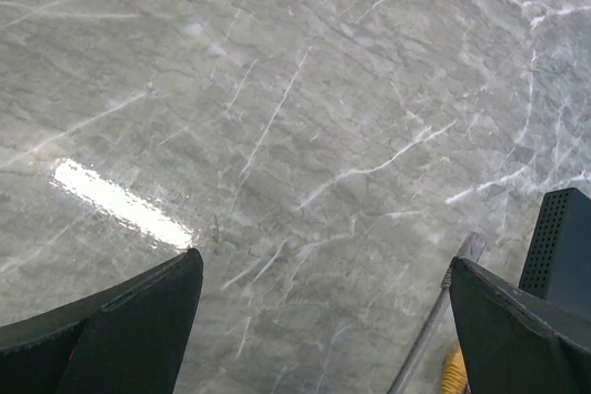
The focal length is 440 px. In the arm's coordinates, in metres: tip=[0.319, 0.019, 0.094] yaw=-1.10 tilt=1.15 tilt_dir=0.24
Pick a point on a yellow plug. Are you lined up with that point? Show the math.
Yellow plug: pixel (456, 383)
Where the gripper would land if lowered vertically: (257, 277)
Gap right in the image ≈ 0.121 m
Gap up in the image ≈ -0.057 m
Image right, in the arm's axes = (cos(yaw), sin(yaw)) = (cos(-1.10), sin(-1.10)) = (0.454, -0.891)
Image up, in the arm's axes = (-sin(yaw), cos(yaw)) = (0.891, 0.454)
Move = gap right * image right + gap up * image up = 0.121 * (0.454, -0.891) + (-0.057) * (0.891, 0.454) = (0.004, -0.134) m
Target = tip + move = (0.319, 0.019) + (0.004, -0.134) = (0.323, -0.115) m
Distance to move = sqrt(0.004^2 + (-0.134)^2) = 0.134 m
Lined up (within 0.02 m)? 0.134 >= 0.02, so no
